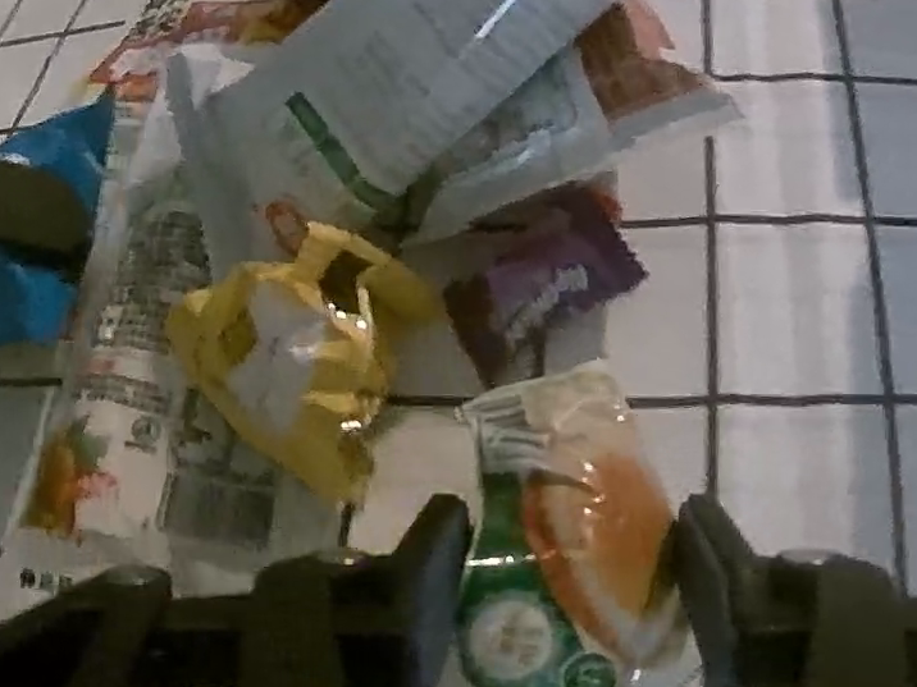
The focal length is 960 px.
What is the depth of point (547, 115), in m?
0.203
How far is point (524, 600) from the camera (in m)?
0.125
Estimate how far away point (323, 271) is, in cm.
18.8
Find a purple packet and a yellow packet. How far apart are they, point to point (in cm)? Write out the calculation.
Purple packet: at (571, 261), depth ≈ 21.5 cm
Yellow packet: at (293, 348), depth ≈ 17.7 cm
Gap across the image ≈ 5.6 cm
Depth gap = 21.5 - 17.7 = 3.8 cm
Distance = √(gap across the image² + depth gap²) = √(5.6² + 3.8²) = 6.8 cm
